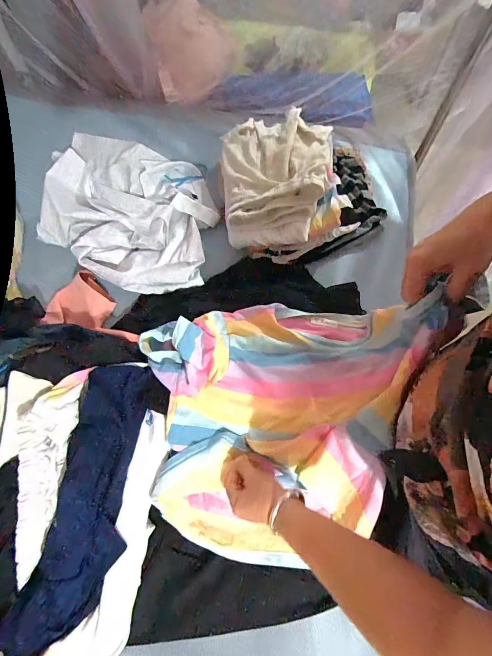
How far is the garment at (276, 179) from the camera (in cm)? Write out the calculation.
Edges: (291, 108), (290, 249)
Actual span: about 28.8 cm
Span in the image = sqrt((291 - 290)^2 + (249 - 108)^2) = 141 px
Focal length: about 340 px
Distance from the camera = focal length * actual span / span in the image = 340 * 28.8 / 141 = 69.4 cm
